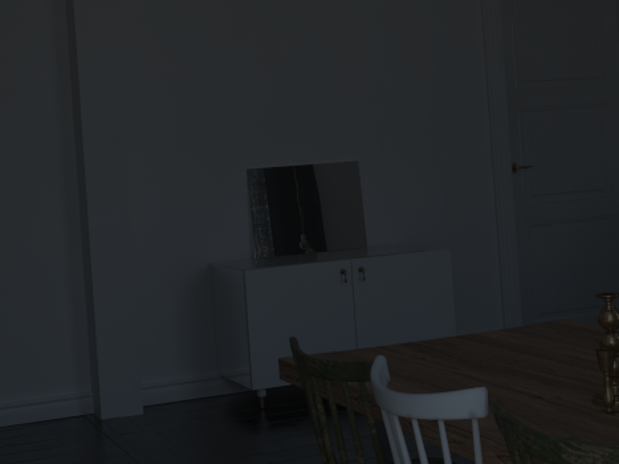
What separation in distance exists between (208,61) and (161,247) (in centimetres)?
106

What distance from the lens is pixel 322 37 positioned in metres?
6.71

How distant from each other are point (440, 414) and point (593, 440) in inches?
12.0

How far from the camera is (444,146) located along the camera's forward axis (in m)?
7.06

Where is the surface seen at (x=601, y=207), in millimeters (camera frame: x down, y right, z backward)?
(-163, 1862, -7585)

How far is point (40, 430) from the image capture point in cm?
595

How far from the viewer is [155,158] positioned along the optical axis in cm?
635

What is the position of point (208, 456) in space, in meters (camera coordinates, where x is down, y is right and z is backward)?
(0.99, -0.45, -5.24)

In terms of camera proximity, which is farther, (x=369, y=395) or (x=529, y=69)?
(x=529, y=69)

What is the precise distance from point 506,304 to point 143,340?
228cm

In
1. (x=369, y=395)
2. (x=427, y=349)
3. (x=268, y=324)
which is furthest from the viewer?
(x=268, y=324)

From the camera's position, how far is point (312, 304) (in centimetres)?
614

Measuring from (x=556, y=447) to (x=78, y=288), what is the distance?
4482mm

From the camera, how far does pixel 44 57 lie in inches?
240

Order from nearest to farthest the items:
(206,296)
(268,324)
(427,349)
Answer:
(427,349) → (268,324) → (206,296)

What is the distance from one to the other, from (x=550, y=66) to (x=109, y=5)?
293 centimetres

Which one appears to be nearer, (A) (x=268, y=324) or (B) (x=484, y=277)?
(A) (x=268, y=324)

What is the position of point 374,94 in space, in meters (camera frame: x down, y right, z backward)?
(-0.81, 0.38, -6.86)

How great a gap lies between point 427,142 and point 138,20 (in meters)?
1.90

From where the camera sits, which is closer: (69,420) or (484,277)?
(69,420)

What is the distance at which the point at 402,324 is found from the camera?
6357 mm

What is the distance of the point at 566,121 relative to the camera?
746cm

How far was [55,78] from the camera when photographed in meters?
6.11
